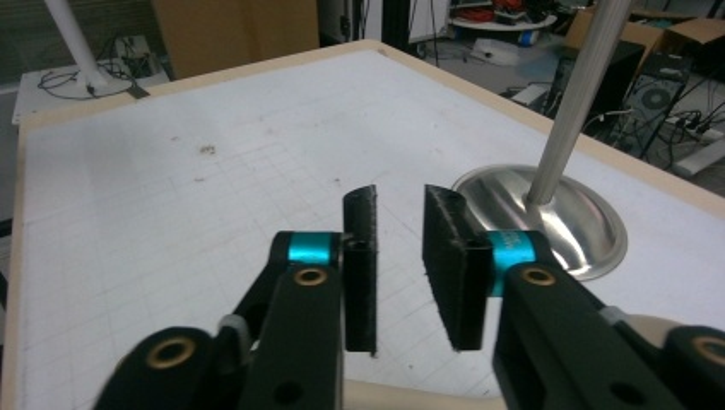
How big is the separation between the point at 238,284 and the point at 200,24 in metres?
1.722

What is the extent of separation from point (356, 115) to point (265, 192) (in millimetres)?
176

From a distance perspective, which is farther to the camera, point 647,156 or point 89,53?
point 89,53

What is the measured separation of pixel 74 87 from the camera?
1.825 m

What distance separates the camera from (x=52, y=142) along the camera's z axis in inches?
16.59

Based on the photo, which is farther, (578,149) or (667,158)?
(667,158)

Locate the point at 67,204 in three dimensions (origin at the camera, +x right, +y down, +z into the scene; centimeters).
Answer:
(-27.1, -0.1, 33.9)

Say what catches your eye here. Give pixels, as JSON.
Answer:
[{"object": "spoon", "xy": [402, 398]}]

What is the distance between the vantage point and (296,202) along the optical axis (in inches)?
13.24

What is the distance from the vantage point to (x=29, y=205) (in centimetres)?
33.8

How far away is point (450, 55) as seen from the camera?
2.404m

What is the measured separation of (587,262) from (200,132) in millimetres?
412

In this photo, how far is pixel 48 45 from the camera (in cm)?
209.4

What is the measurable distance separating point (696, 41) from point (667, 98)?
0.867m

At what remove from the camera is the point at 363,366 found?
0.221 metres

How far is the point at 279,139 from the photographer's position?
0.423m

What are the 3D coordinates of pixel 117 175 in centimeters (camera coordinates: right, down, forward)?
(-24.7, -3.1, 37.2)

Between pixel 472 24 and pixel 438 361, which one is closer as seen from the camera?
pixel 438 361
